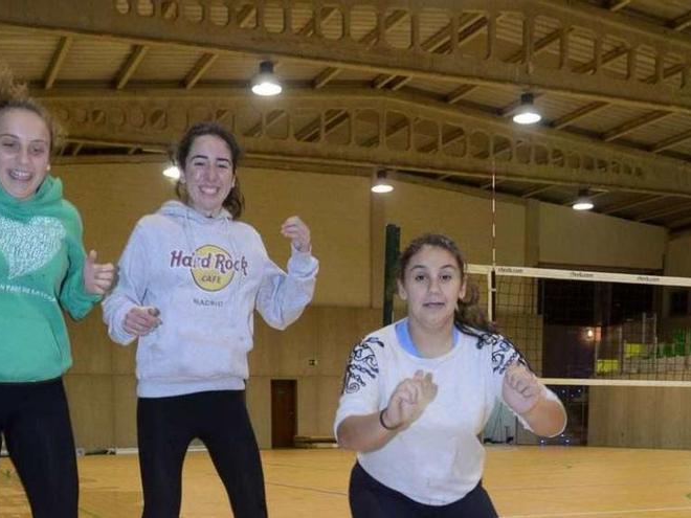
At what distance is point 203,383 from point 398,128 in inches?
865

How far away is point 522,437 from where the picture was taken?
29.1 meters

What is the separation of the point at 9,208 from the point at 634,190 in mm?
23422

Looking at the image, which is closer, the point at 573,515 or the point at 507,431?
the point at 573,515

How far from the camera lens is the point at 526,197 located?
29.9 m

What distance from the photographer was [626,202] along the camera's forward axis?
99.3 ft

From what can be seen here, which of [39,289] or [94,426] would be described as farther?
[94,426]

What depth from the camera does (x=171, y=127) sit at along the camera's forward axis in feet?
67.1

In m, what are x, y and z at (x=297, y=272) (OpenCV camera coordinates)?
(-0.20, 0.06, 4.00)

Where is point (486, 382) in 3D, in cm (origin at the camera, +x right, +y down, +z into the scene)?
(54, 48, 364)

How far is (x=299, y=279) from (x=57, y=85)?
16731mm

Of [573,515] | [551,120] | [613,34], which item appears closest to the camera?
[573,515]

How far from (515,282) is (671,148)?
655 centimetres

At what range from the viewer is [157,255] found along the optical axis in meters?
3.80

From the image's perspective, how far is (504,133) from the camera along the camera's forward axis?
935 inches

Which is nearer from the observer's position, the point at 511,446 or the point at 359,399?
the point at 359,399

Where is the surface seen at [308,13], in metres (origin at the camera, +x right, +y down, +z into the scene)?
(-0.70, -4.60, 17.50)

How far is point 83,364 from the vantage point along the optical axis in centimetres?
2490

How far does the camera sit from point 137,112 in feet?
65.9

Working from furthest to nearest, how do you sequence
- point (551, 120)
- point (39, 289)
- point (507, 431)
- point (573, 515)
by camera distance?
1. point (507, 431)
2. point (551, 120)
3. point (573, 515)
4. point (39, 289)

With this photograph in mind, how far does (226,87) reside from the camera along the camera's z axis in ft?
69.5

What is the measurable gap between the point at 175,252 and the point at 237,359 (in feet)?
1.66

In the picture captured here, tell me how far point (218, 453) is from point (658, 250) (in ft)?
99.9
